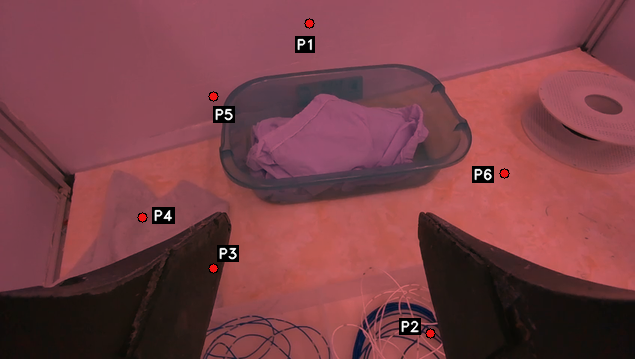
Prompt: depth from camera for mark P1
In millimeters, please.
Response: 538 mm

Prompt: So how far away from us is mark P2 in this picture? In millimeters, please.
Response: 371 mm

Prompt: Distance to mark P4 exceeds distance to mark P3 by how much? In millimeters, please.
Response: 339 mm

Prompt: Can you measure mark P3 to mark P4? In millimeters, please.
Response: 404 mm

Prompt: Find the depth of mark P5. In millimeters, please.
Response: 572 mm

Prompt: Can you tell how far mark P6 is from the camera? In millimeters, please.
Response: 527 mm

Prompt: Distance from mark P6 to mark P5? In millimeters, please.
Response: 512 mm

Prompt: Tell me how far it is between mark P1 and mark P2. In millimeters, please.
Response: 491 mm

